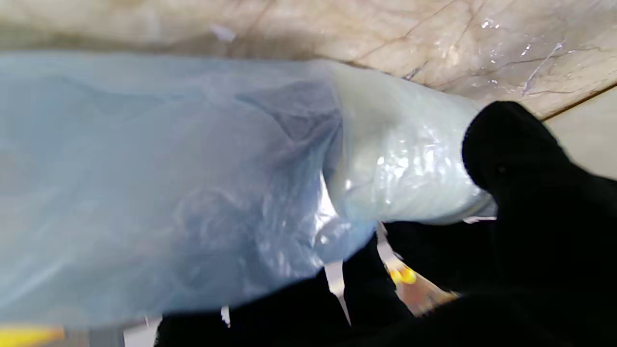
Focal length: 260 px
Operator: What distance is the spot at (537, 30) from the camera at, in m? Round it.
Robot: 0.17 metres
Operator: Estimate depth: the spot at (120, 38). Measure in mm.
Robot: 90 millimetres
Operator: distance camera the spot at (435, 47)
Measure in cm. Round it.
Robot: 15 centimetres
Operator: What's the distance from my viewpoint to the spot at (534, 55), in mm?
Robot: 205 millimetres
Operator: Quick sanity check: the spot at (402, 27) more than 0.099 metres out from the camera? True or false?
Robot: true
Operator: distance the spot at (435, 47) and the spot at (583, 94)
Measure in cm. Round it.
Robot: 38 centimetres
